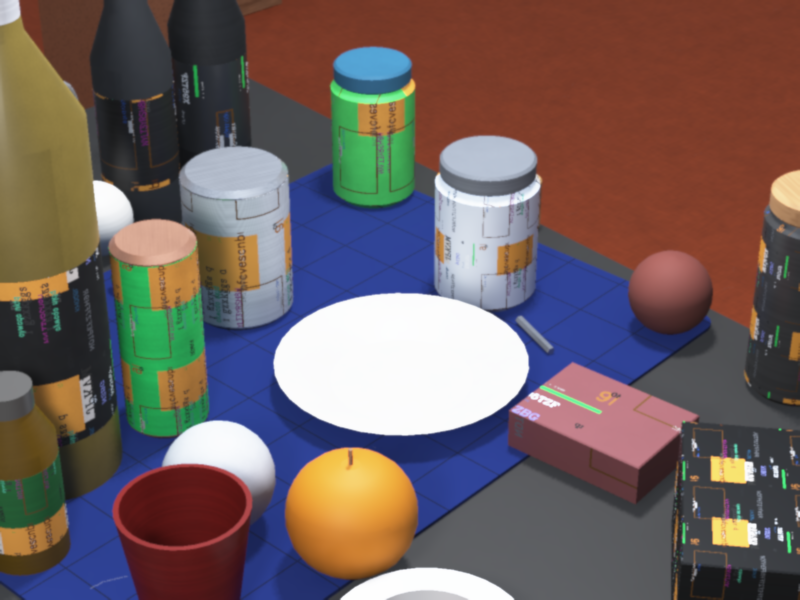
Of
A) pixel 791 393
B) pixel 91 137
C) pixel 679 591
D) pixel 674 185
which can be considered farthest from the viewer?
pixel 674 185

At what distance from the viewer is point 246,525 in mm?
902

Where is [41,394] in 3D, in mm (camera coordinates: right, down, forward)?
(-208, 55, 991)

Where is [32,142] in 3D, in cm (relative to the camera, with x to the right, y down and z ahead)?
(-19.6, -8.4, 91.4)

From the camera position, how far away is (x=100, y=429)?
3.375 feet

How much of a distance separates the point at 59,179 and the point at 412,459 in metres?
0.288

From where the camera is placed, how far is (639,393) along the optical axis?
1080 millimetres

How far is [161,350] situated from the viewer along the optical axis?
1048 mm

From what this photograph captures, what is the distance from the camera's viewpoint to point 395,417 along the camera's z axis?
1.100 meters

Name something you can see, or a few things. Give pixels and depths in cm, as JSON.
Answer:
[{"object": "ball", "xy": [670, 292], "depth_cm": 115.3}, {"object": "plate", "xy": [401, 364], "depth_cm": 115.2}]

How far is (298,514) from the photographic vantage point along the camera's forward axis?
94.3 centimetres

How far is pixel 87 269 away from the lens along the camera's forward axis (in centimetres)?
97.5

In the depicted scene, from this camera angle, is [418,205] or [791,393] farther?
[418,205]

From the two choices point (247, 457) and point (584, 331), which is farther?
point (584, 331)

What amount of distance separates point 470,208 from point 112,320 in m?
0.266

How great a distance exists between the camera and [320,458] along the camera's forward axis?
3.156ft

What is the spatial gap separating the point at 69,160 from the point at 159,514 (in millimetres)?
200

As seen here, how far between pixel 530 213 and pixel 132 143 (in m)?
0.308
